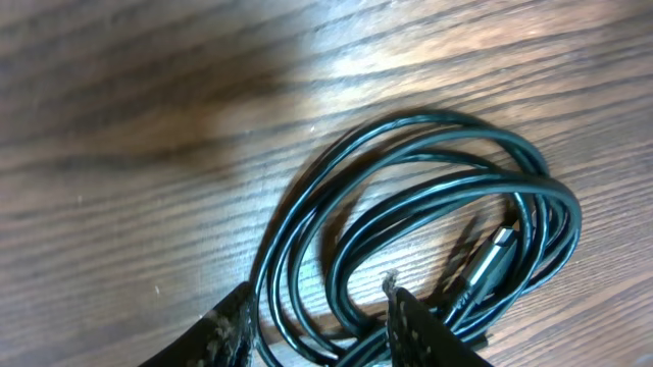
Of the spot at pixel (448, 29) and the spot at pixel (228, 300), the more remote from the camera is the spot at pixel (448, 29).
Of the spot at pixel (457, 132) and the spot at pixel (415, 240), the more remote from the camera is the spot at pixel (415, 240).
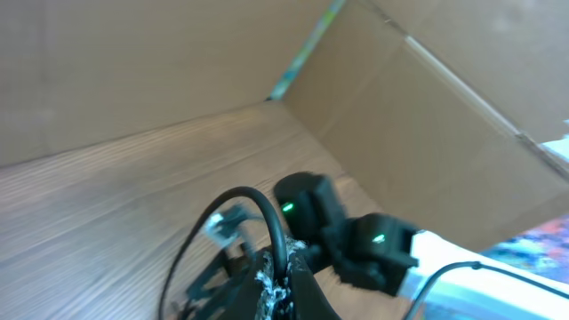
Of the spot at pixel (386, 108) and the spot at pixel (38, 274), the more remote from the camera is the spot at pixel (386, 108).
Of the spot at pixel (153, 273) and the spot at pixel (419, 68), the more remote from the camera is the spot at pixel (419, 68).
